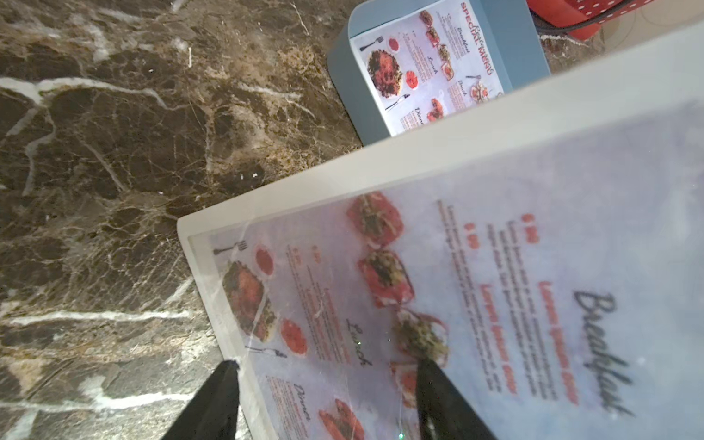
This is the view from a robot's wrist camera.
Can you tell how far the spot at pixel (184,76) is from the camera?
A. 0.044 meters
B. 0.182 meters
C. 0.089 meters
B.
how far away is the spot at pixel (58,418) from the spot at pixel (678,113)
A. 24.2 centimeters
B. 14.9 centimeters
A.
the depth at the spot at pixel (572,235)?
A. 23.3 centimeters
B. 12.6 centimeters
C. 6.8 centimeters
C.
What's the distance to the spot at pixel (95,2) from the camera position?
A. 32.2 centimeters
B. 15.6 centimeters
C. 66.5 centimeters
B.
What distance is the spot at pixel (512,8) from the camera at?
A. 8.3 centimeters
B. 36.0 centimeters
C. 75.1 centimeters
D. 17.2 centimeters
B.
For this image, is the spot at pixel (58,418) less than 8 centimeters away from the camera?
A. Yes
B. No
B.
